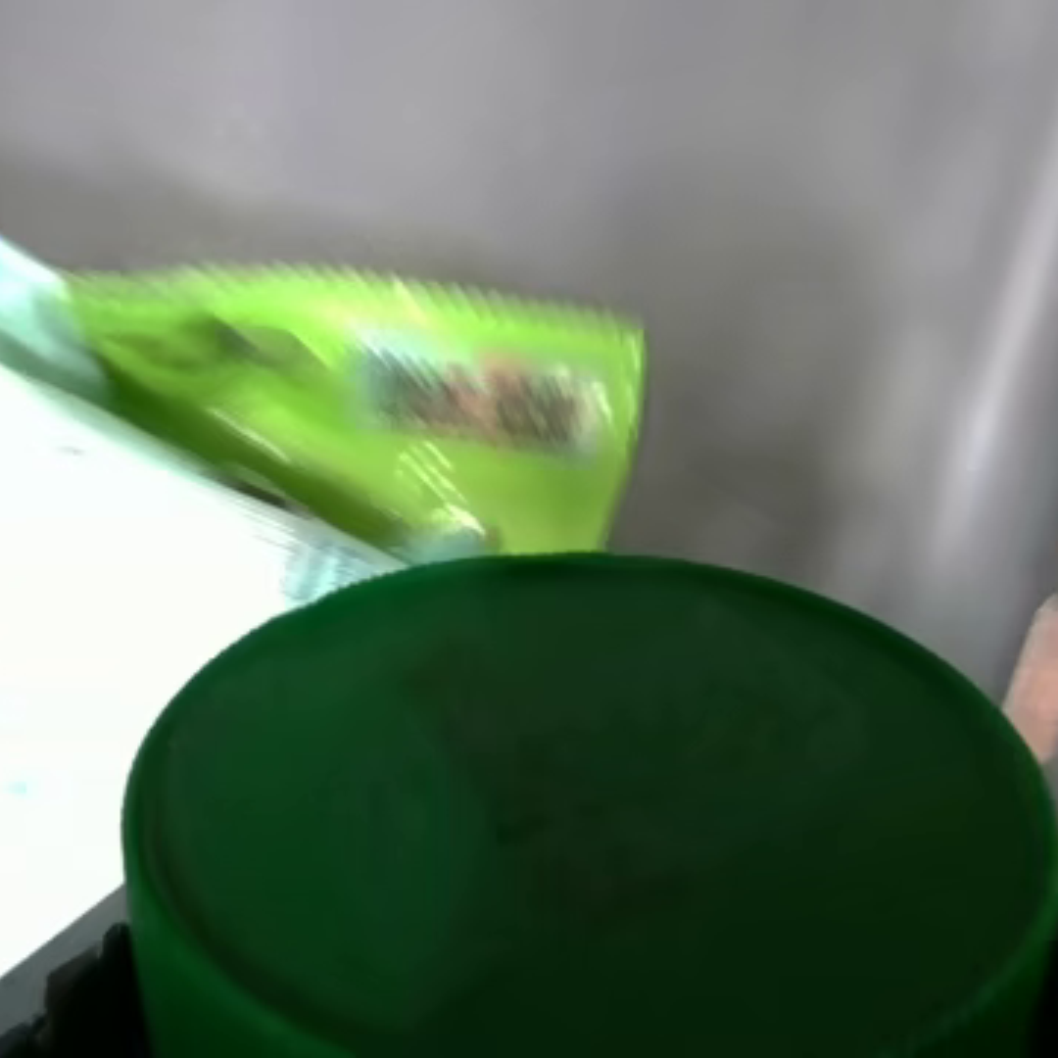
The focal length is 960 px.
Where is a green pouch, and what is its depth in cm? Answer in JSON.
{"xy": [424, 407], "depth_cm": 15.2}
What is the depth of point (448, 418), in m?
0.15
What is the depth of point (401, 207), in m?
0.15
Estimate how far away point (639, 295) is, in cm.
16.0
